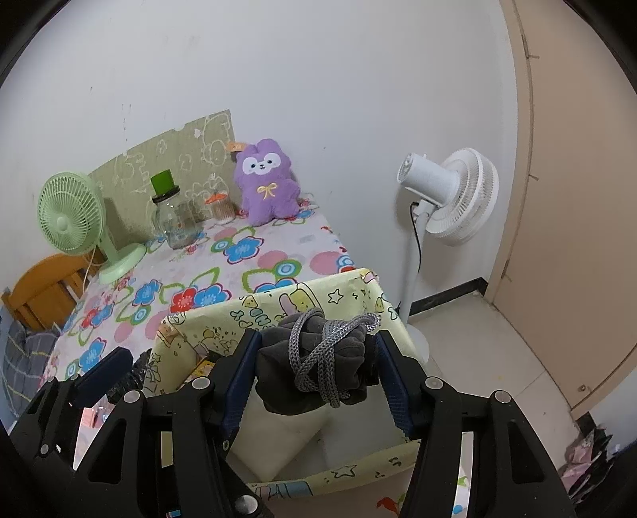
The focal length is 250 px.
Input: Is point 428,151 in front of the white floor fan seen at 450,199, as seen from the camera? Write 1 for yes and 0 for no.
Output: 0
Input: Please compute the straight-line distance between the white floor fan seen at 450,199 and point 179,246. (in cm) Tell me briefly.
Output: The straight-line distance between the white floor fan seen at 450,199 and point 179,246 is 68.9 cm.
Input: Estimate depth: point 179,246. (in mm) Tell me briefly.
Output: In camera coordinates, point 179,246 has a depth of 521 mm.
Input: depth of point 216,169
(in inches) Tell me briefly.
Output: From the viewpoint of this photo, point 216,169 is 22.6 in away.
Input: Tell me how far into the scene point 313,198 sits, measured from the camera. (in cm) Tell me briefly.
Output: The camera is separated from point 313,198 by 62.3 cm.
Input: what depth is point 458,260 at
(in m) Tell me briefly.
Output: From the lens, point 458,260 is about 1.012 m away.
